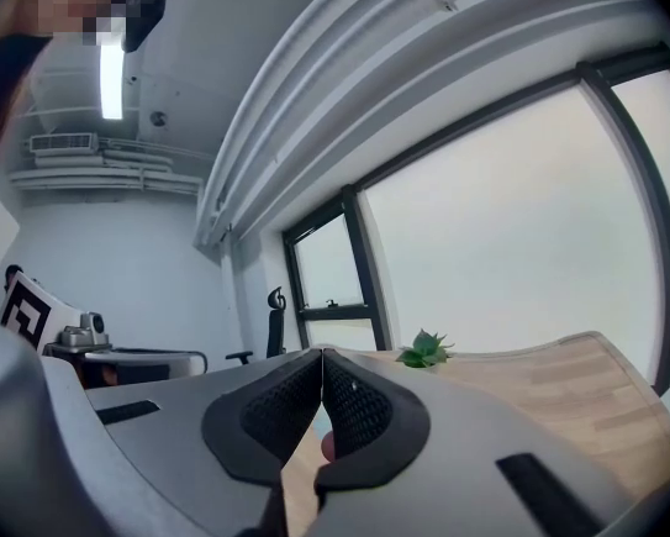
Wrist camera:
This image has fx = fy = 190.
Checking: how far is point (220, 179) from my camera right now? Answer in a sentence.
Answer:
Point (220, 179) has a depth from the camera of 111.4 centimeters.
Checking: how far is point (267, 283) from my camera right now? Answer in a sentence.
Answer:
Point (267, 283) has a depth from the camera of 165.8 centimeters.
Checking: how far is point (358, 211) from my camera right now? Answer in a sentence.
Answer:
Point (358, 211) has a depth from the camera of 125.9 centimeters.
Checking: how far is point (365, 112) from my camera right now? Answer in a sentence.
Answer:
Point (365, 112) has a depth from the camera of 82.7 centimeters.
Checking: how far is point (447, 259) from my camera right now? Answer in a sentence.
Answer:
Point (447, 259) has a depth from the camera of 94.2 centimeters.
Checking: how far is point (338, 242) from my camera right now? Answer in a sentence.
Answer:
Point (338, 242) has a depth from the camera of 145.2 centimeters.
